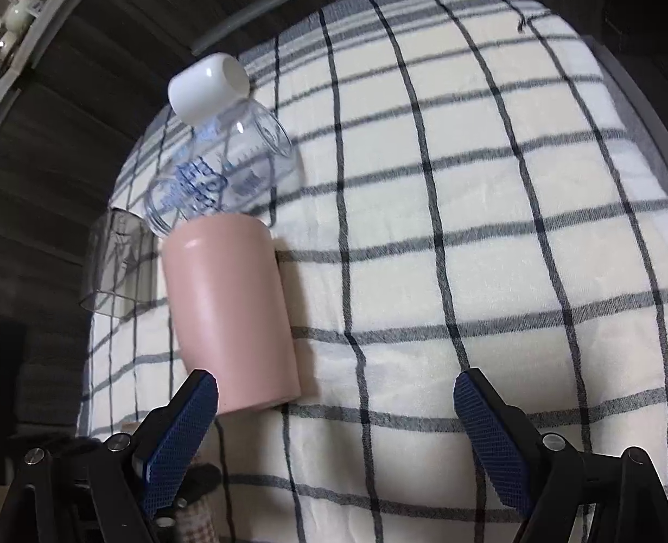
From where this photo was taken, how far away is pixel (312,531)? 0.16 meters
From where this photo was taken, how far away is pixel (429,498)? 0.14 meters
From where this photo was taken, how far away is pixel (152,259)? 0.31 meters
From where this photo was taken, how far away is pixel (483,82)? 0.20 meters
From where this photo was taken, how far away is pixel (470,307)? 0.17 meters
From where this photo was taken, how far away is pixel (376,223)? 0.21 meters
